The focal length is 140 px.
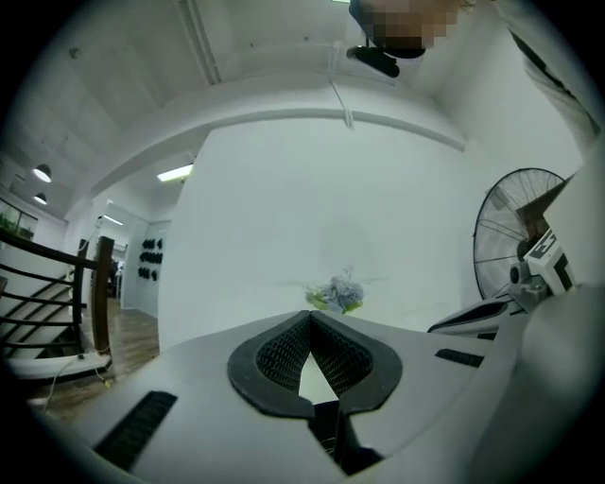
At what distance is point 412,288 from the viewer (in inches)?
19.87

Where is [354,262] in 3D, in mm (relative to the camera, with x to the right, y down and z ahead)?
(189, 83, 538)

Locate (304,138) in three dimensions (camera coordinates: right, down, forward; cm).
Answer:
(-0.4, -60.6, 73.7)

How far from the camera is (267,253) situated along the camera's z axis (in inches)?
21.56

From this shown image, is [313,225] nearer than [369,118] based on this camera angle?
Yes

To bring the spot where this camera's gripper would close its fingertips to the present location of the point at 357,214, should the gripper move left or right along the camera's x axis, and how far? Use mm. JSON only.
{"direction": "right", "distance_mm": 219}

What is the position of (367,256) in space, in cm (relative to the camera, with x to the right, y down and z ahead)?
(24.7, 6.2, 54.5)

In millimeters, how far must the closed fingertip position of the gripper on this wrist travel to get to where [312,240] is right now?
456

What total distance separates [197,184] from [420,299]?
4.056 ft

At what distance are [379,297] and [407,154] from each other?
886 millimetres

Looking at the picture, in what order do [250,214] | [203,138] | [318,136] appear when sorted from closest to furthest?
1. [250,214]
2. [318,136]
3. [203,138]

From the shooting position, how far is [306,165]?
2.201 ft

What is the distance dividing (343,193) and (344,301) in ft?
1.579

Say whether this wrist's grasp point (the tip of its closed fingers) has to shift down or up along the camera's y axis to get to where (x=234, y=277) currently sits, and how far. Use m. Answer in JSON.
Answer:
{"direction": "down", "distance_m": 0.090}

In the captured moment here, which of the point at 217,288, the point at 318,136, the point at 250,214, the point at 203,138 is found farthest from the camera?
the point at 203,138

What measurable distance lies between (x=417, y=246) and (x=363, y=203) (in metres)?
0.318

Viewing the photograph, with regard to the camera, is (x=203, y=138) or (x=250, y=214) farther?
(x=203, y=138)

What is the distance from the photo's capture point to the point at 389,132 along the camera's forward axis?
78.2 centimetres

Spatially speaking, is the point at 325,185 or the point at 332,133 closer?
the point at 325,185

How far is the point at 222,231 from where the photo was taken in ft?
1.882

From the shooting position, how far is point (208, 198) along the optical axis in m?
0.624

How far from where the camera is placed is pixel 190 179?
66.6cm

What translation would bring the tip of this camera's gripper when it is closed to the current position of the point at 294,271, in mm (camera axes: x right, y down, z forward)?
(-50, 62, 419)

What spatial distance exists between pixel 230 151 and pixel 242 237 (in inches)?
22.66

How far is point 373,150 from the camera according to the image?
71.4cm

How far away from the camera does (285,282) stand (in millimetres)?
518

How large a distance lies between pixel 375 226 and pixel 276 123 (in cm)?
90.9
